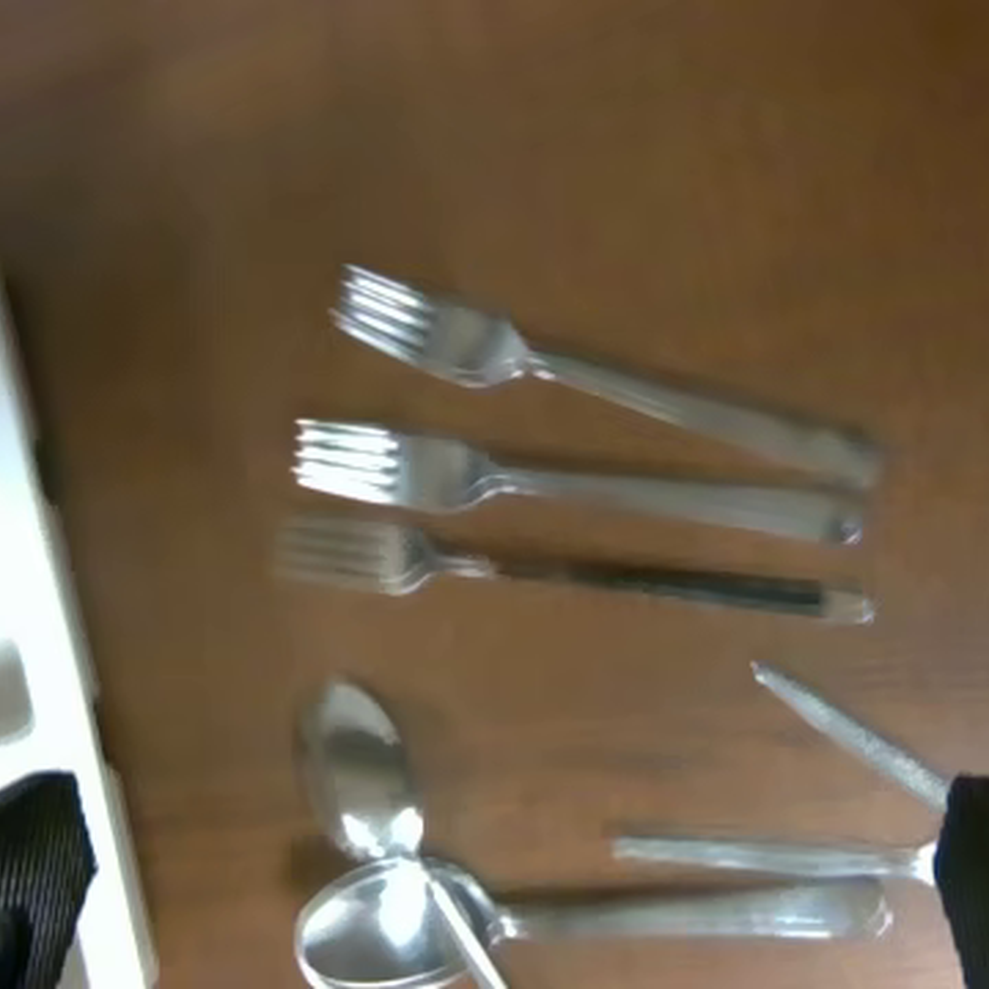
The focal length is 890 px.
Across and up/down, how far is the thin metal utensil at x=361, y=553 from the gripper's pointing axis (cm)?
5.3 centimetres left / 8.3 centimetres down.
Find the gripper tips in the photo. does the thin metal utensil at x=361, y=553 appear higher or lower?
Higher.
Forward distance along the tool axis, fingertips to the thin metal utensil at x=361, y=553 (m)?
0.213 metres.
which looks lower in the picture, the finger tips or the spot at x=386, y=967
The spot at x=386, y=967.
